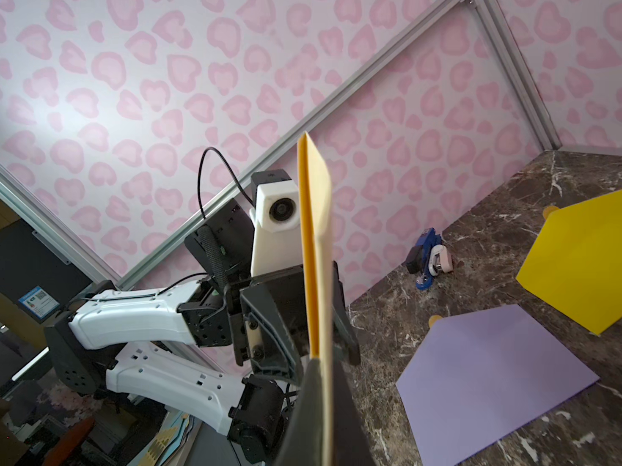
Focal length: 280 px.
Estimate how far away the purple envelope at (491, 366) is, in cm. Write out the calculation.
Actual size ≈ 21.9 cm
Endpoints: (407, 415), (549, 333)
Size in pixels = √((549 - 407)² + (415 - 333)²) = 164 px
Distance = focal length × actual size / size in pixels = 280 × 21.9 / 164 = 37.4 cm
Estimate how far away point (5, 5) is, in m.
0.560
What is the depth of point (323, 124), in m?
0.662
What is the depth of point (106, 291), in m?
0.391
